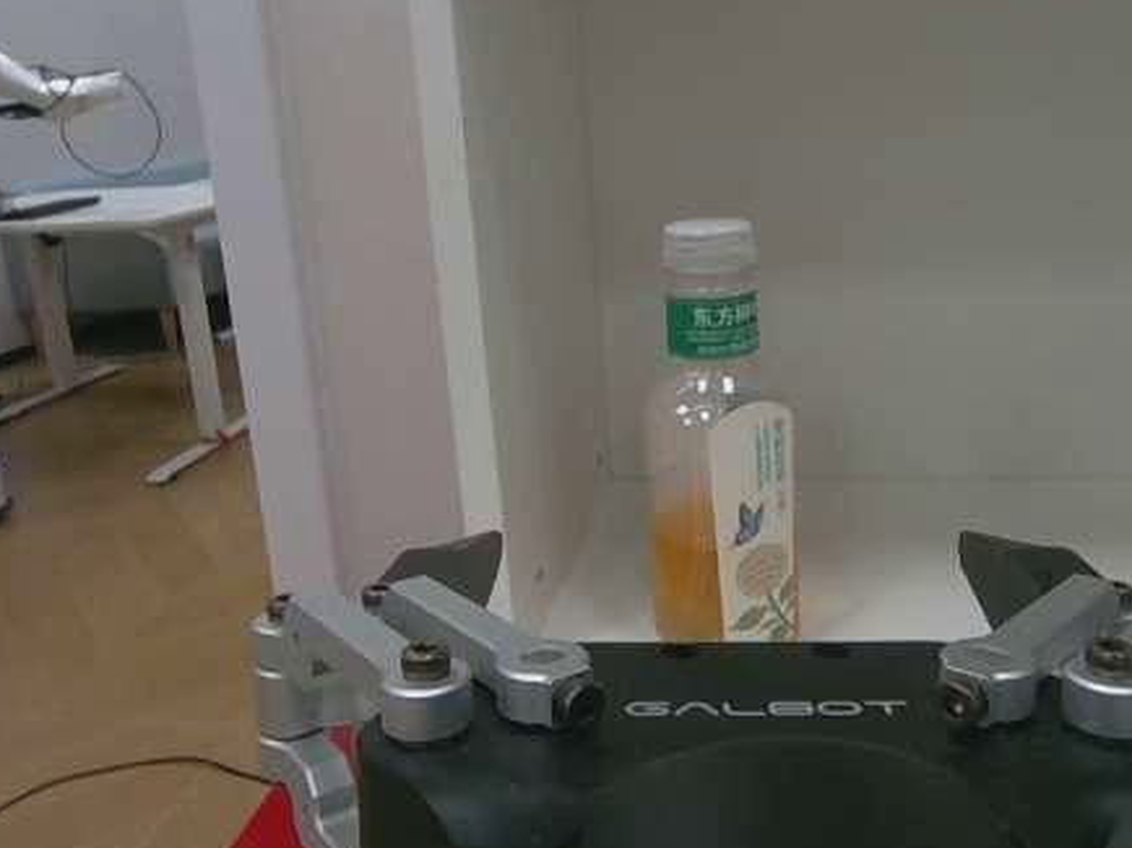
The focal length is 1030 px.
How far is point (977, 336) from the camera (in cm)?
64.8
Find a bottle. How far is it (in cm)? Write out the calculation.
Location: (719, 440)
Edges: (646, 432), (791, 427)
Span in pixels = sqrt((791 - 646)^2 + (432 - 427)^2) = 145 px
Real span ≈ 6.5 cm
Depth = focal length * real span / span in pixels = 1030 * 6.5 / 145 = 46.2 cm
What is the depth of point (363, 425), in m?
0.73
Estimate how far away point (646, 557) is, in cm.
58.0
